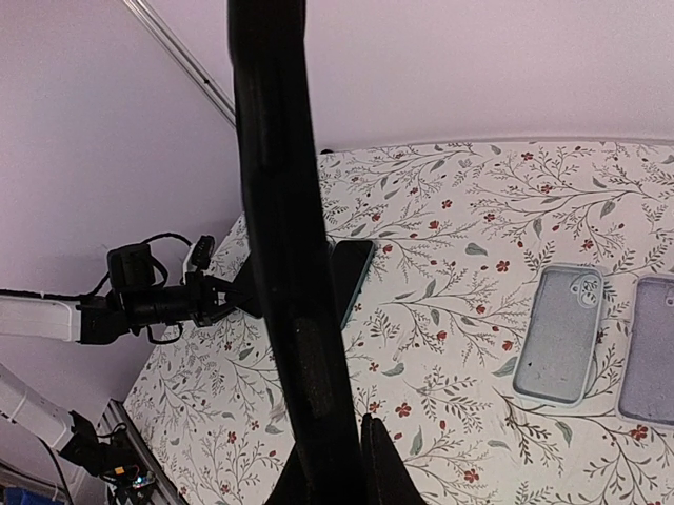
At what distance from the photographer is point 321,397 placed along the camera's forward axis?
5.5cm

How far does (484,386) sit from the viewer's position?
12.72 inches

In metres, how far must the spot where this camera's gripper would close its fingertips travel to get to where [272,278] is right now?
0.066

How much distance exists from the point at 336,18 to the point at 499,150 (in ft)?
1.090

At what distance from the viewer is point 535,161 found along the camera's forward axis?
1.482 feet

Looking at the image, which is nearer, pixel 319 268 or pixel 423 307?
pixel 319 268

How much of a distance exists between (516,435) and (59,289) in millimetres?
806

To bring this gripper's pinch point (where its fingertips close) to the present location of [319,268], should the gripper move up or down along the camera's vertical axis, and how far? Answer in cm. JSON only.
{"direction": "up", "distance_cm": 5.0}

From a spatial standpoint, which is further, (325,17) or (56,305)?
(325,17)

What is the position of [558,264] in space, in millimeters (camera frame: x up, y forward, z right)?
(-15, 344, 242)

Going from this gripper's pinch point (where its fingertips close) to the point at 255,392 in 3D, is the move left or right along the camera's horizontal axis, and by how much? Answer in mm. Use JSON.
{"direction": "left", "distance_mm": 119}

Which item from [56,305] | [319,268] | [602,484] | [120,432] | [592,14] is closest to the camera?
[319,268]

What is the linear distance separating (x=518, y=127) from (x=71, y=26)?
891 mm

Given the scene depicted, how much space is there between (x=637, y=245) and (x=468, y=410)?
263 millimetres

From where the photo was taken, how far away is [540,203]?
0.410 meters

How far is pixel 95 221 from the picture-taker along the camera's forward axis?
0.630m

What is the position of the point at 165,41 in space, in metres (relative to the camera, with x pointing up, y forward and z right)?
(0.481, 0.662, -0.396)

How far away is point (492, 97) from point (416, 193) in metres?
0.195

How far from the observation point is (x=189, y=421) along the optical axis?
0.504 metres

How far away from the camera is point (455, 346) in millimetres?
367

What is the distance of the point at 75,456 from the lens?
398 millimetres

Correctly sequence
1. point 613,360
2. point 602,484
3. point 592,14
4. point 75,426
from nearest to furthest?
1. point 602,484
2. point 613,360
3. point 592,14
4. point 75,426

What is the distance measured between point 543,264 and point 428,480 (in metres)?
0.264

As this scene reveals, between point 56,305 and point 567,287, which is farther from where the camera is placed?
point 56,305

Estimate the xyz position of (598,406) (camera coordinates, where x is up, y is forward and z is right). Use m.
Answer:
(-0.141, 0.246, 0.237)

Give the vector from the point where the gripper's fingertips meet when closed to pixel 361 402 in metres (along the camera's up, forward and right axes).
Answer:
(-0.120, 0.292, 0.025)

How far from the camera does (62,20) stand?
485 millimetres
